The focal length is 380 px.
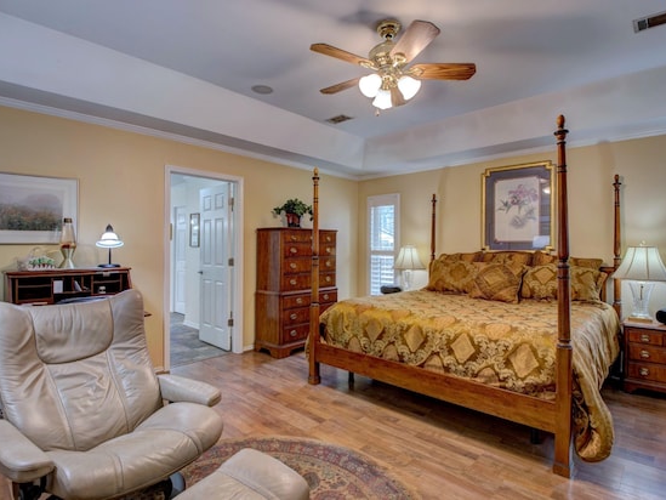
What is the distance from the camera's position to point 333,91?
2916 millimetres

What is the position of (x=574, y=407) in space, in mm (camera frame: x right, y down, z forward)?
(1438, 934, 2174)

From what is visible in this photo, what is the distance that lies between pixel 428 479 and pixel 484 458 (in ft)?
1.53

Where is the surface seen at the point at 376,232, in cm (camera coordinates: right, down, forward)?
(72, -29, 608)

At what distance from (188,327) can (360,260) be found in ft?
10.1

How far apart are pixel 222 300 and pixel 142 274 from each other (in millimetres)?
1206

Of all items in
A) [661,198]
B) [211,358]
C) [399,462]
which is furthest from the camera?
[211,358]

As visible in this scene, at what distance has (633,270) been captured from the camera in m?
3.34

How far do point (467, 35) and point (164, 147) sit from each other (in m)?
3.15

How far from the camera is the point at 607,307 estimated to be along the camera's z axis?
3.45 metres

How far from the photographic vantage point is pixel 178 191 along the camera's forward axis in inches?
278

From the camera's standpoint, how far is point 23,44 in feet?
9.21

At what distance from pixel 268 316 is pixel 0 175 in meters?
2.85

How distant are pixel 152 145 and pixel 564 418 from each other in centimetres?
429

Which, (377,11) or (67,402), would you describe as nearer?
(67,402)

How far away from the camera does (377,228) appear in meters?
6.06

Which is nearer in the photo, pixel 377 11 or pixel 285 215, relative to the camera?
pixel 377 11

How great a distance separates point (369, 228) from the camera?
6163 millimetres

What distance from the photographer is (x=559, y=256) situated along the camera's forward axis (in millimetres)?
2225

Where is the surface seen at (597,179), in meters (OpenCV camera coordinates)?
(2.89, -0.77, 3.98)

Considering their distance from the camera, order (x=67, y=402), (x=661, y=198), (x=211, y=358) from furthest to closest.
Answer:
(x=211, y=358)
(x=661, y=198)
(x=67, y=402)

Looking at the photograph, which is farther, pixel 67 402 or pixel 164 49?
pixel 164 49

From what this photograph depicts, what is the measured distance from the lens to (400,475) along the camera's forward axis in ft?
7.33
